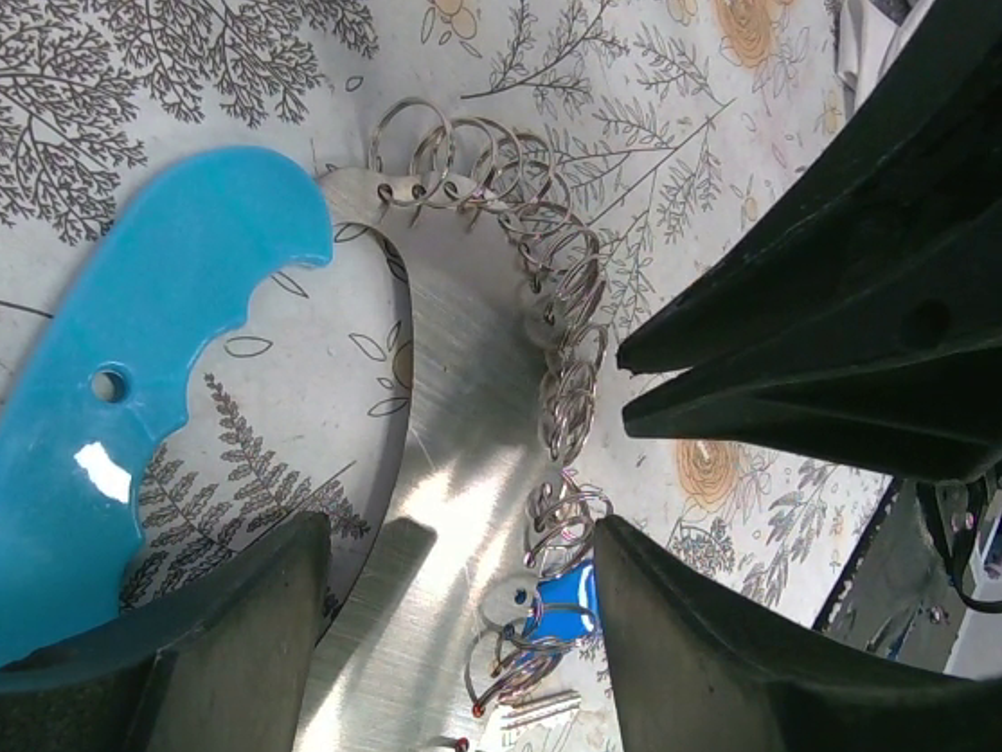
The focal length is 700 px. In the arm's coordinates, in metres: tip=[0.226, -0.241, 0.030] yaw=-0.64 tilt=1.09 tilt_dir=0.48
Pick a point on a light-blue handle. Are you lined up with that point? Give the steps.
Light-blue handle: pixel (130, 412)
Spot straight below the gripper: (403, 521)
Gap right in the image ≈ -0.061 m
Gap up in the image ≈ 0.022 m
Image right, in the arm's axes = (cos(yaw), sin(yaw)) = (cos(-0.64), sin(-0.64)) = (0.802, -0.597)
Image up, in the arm's axes = (-sin(yaw), cos(yaw)) = (0.597, 0.802)
Move = gap right × image right + gap up × image up = -0.061 × (0.802, -0.597) + 0.022 × (0.597, 0.802) = (-0.036, 0.054) m
Target = tip + move = (0.226, -0.241) + (-0.036, 0.054) = (0.190, -0.187) m
Length of the move = √((-0.036)² + 0.054²) = 0.065 m
Lined up (within 0.02 m)? 0.065 ≥ 0.02, so no
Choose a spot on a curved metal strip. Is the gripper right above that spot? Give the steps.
Curved metal strip: pixel (454, 396)
Spot straight below the gripper: (403, 521)
Gap right in the image ≈ 0.014 m
Gap up in the image ≈ 0.030 m
Image right, in the arm's axes = (cos(yaw), sin(yaw)) = (cos(-0.64), sin(-0.64)) = (0.802, -0.597)
Image up, in the arm's axes = (-sin(yaw), cos(yaw)) = (0.597, 0.802)
Move = gap right × image right + gap up × image up = 0.014 × (0.802, -0.597) + 0.030 × (0.597, 0.802) = (0.029, 0.016) m
Target = tip + move = (0.226, -0.241) + (0.029, 0.016) = (0.255, -0.225) m
Length of the move = √(0.029² + 0.016²) = 0.033 m
Lined up (within 0.02 m)? 0.033 ≥ 0.02, so no
